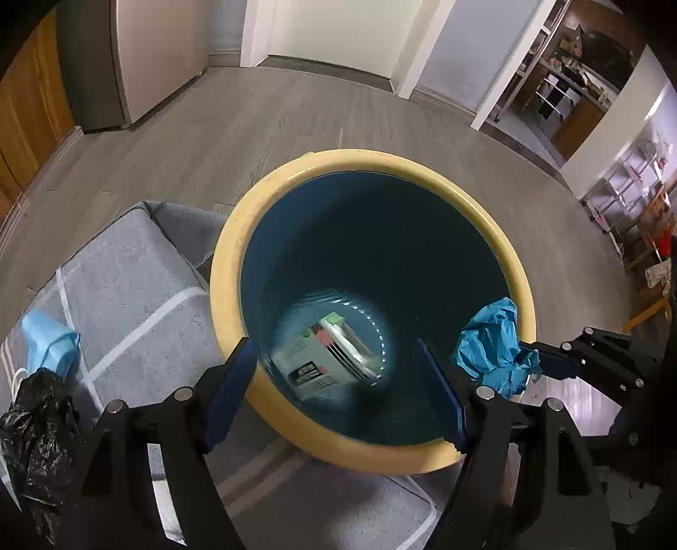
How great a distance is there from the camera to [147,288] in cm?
15.3

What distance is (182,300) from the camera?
6.18 inches

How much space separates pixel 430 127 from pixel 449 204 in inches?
34.01

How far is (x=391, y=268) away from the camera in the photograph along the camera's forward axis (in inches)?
13.31

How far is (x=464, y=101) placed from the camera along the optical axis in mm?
940

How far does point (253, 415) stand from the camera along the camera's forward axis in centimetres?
13.7

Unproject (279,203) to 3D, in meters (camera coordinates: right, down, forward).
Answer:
(-0.043, -0.057, 0.191)

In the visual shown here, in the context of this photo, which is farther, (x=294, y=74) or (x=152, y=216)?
(x=294, y=74)

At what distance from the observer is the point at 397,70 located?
987 mm

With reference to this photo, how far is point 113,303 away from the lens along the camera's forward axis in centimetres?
14.1

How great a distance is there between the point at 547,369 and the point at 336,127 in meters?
0.787

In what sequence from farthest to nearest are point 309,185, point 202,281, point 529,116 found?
point 529,116 → point 309,185 → point 202,281

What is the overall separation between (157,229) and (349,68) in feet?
4.637

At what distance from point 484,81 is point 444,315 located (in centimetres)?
124.0

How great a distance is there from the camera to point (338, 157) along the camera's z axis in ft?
0.690

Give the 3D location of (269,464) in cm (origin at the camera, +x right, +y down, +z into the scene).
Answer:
(-4.0, 11.3, 12.5)

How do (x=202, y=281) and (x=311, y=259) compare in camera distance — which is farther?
(x=311, y=259)
